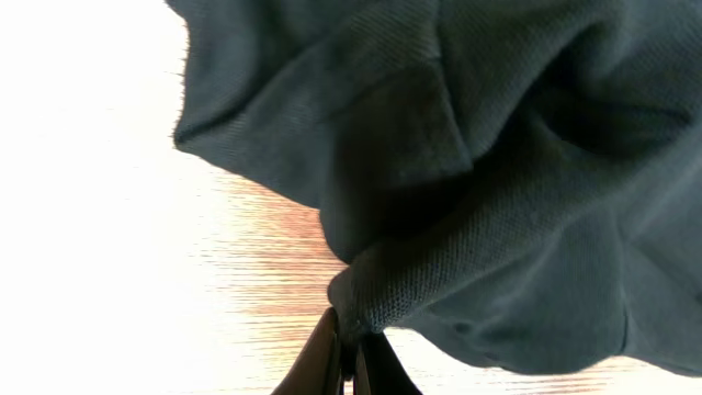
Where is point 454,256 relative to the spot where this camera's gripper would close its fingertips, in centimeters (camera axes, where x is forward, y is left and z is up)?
(0.7, -3.0, 1.7)

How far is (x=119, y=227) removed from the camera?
0.110 metres

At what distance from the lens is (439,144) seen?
0.354 feet

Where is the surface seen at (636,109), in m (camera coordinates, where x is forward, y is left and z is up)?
(0.123, -0.100, 0.031)

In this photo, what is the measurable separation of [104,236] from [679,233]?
244mm

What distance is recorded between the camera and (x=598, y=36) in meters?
0.108

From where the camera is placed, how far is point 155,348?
130 mm

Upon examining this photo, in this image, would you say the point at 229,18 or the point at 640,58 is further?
the point at 640,58

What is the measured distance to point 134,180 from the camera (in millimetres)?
106

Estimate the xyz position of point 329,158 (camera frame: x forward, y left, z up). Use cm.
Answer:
(11.3, 0.7, 1.3)

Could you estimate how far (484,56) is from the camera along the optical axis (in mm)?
103

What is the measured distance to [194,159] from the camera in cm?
10.8

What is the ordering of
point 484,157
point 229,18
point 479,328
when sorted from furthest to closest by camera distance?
1. point 479,328
2. point 484,157
3. point 229,18

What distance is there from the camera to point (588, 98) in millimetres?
120

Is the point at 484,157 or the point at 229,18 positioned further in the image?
the point at 484,157

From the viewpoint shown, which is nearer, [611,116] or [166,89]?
[166,89]

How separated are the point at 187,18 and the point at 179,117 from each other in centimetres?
2.7

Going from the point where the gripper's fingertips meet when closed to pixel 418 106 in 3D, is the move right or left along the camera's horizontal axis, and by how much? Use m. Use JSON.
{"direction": "right", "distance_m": 0.021}

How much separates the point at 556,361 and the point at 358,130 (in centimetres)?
14.4

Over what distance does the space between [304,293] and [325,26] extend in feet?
0.306

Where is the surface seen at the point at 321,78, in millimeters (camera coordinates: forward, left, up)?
(103, 9, 35)

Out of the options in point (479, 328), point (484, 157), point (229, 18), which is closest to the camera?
point (229, 18)

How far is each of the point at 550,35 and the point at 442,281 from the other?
0.253 ft

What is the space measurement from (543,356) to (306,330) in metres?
0.109

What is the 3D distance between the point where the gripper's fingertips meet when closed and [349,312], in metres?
0.004

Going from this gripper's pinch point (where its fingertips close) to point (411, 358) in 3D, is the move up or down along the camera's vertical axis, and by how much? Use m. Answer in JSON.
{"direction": "down", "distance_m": 0.042}

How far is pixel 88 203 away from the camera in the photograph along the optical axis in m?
0.105
